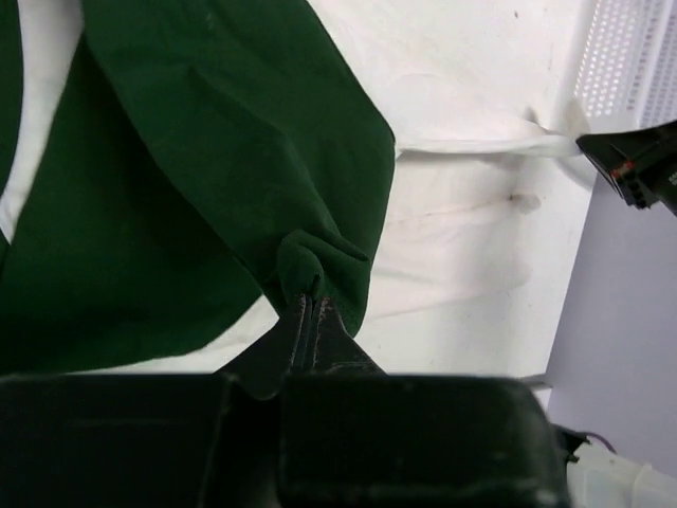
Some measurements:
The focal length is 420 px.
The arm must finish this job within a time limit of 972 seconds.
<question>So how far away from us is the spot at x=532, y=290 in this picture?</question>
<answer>67.7 centimeters.</answer>
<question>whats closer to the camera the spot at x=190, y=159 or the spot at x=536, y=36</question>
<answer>The closer one is the spot at x=190, y=159.</answer>
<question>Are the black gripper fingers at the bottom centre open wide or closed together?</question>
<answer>Closed together</answer>
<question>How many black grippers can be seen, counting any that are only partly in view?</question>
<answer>There are two black grippers in view.</answer>
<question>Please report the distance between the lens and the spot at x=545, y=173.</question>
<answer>The spot at x=545, y=173 sits about 62.1 centimeters away.</answer>
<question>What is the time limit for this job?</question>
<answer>The time limit is 972 seconds.</answer>
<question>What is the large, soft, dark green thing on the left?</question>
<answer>A piece of cloth</answer>
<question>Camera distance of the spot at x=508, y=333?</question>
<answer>Depth: 64.9 centimeters.</answer>
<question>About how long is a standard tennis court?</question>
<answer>A standard tennis court is about 23.8 metres long.</answer>
